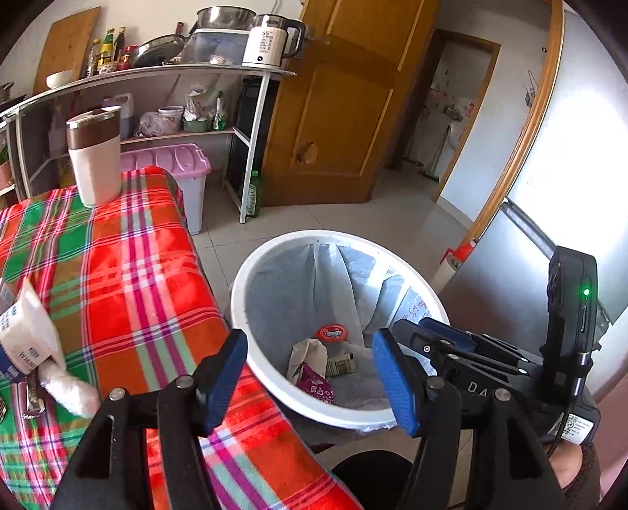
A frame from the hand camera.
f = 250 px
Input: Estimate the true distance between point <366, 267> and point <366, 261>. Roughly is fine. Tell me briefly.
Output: The 3D distance between point <366, 267> and point <366, 261> comes to 8 mm.
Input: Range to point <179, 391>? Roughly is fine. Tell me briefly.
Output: The distance between the lens and point <179, 391> is 62 mm.
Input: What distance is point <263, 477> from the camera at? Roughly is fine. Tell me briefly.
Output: The image puts point <263, 477> at a depth of 106 mm.
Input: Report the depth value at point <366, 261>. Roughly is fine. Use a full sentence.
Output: From where the picture was taken, point <366, 261> is about 338 mm away.
